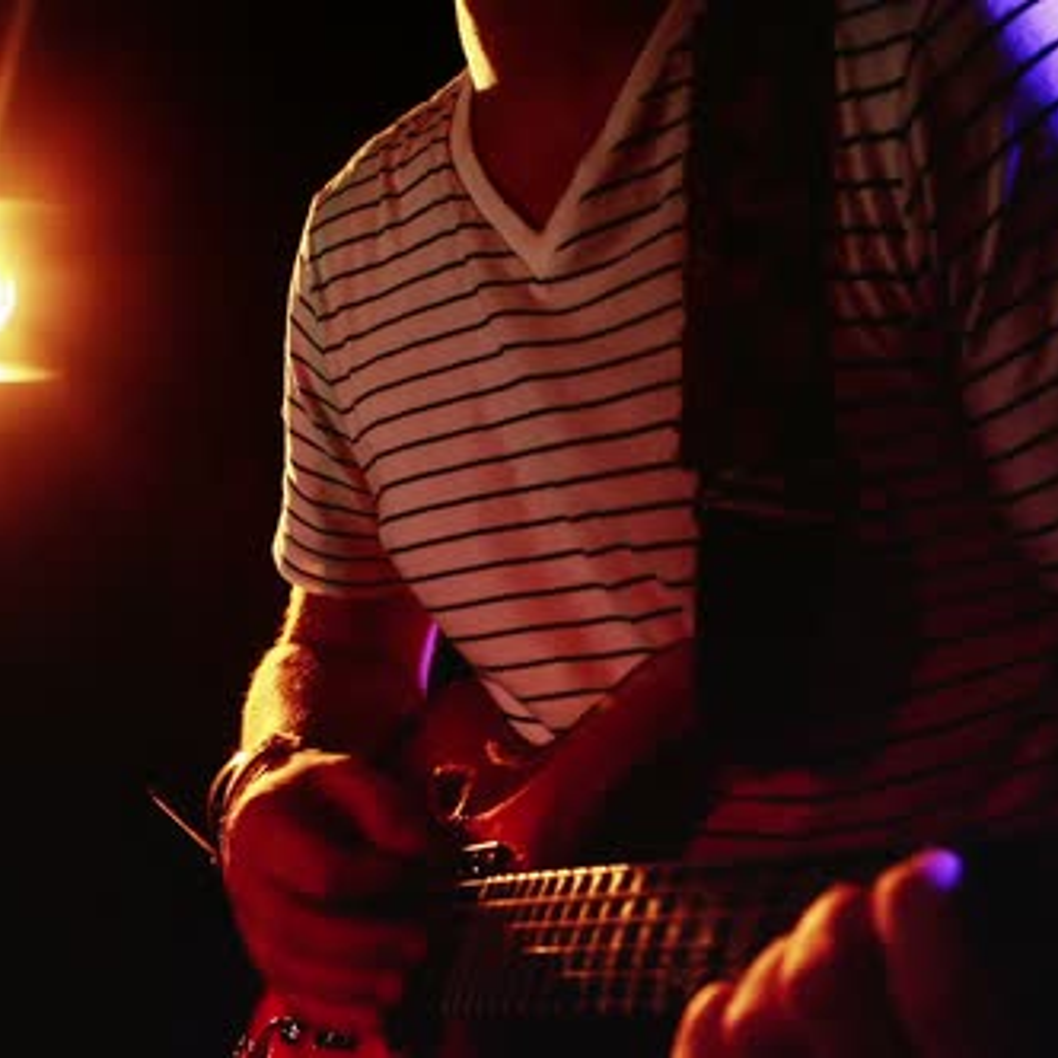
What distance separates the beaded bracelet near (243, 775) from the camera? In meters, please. 1.363 m.
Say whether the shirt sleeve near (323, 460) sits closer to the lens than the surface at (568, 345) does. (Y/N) N.
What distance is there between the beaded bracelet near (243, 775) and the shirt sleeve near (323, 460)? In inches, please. 7.7 in.
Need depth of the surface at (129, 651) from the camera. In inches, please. 84.7 in.
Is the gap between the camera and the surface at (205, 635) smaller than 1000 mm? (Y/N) N.
